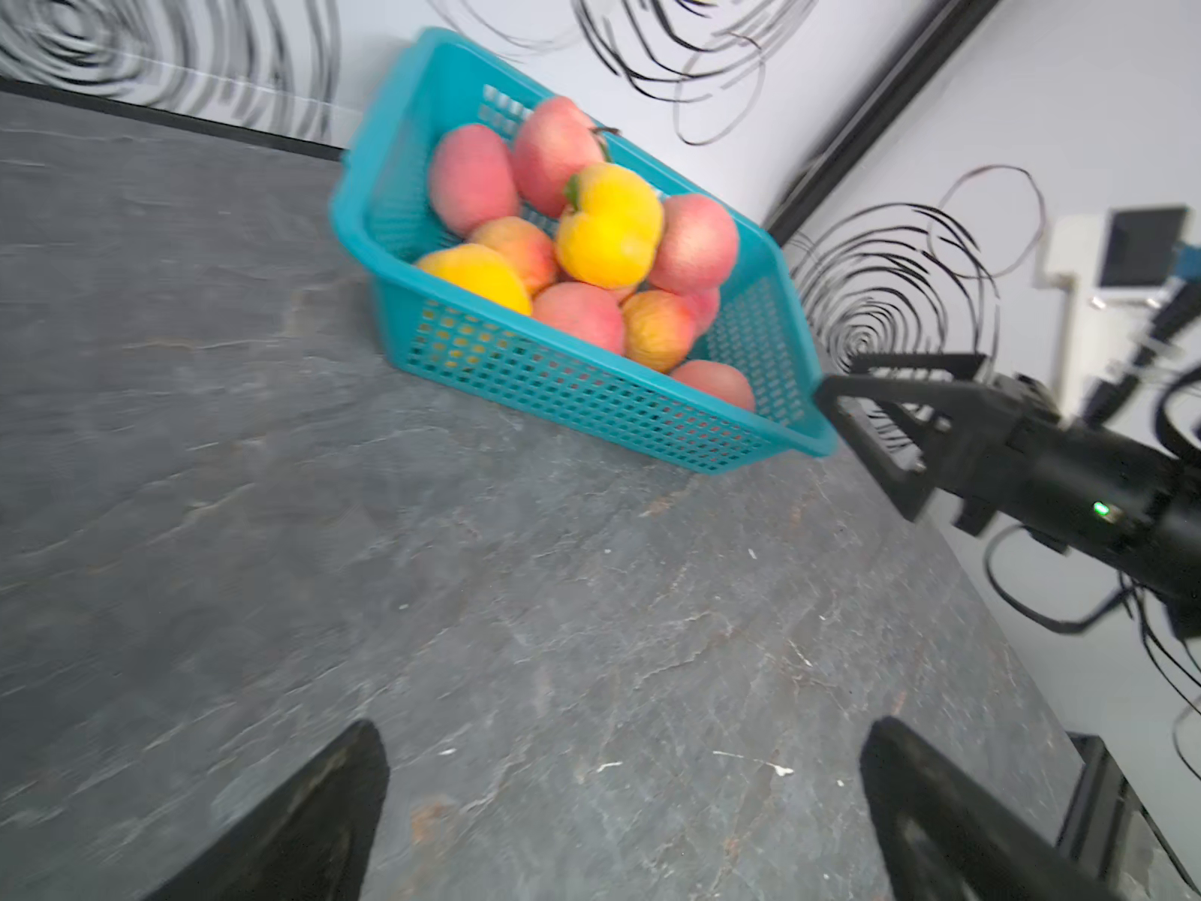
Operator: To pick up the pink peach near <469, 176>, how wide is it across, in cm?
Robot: about 6.3 cm
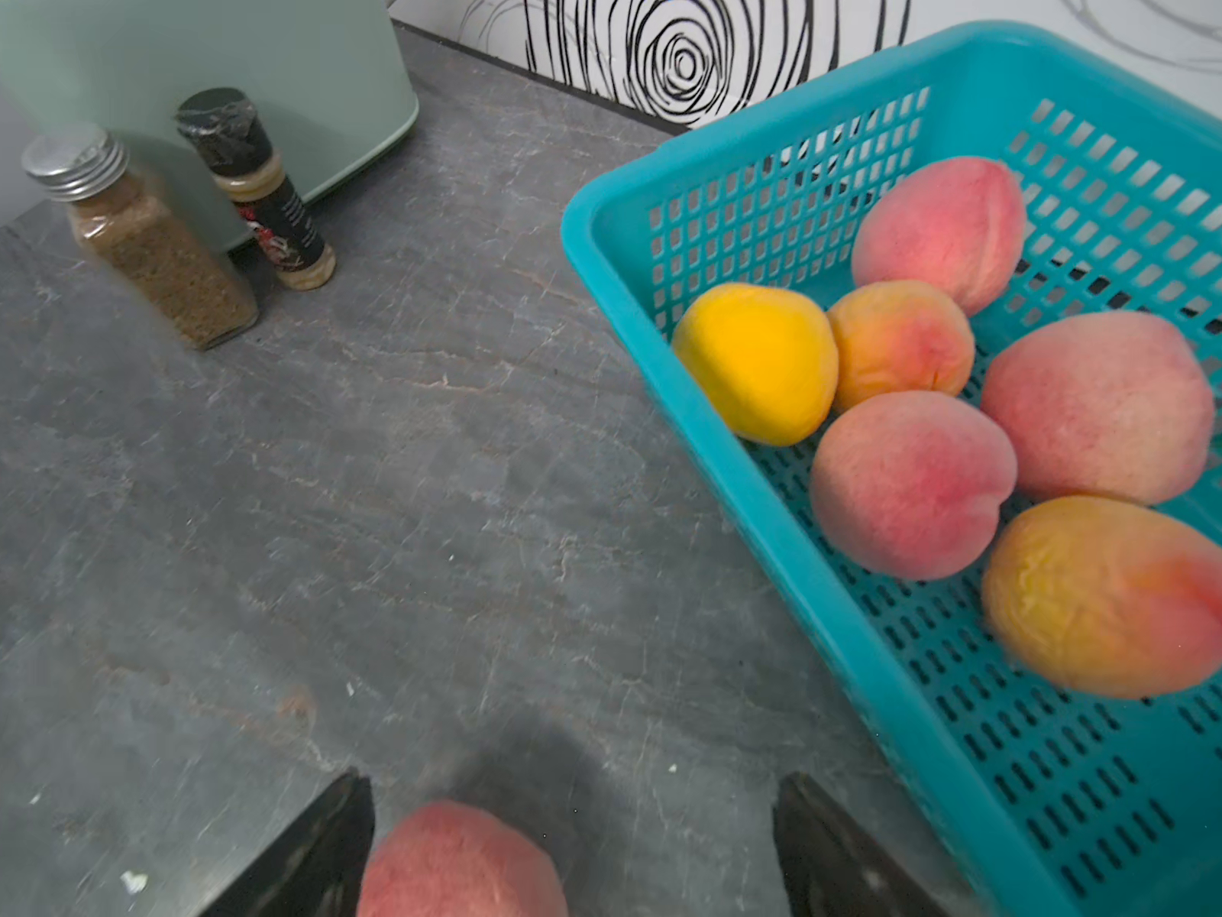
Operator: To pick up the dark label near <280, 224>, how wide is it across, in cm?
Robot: about 3.5 cm
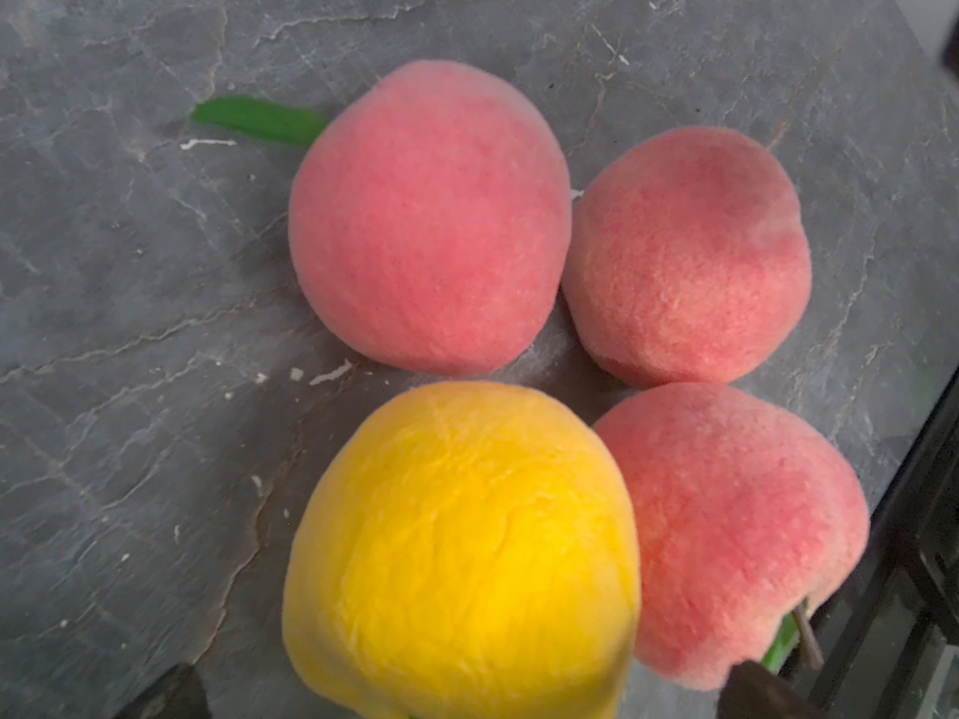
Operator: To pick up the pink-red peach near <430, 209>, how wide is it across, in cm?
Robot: about 6.6 cm
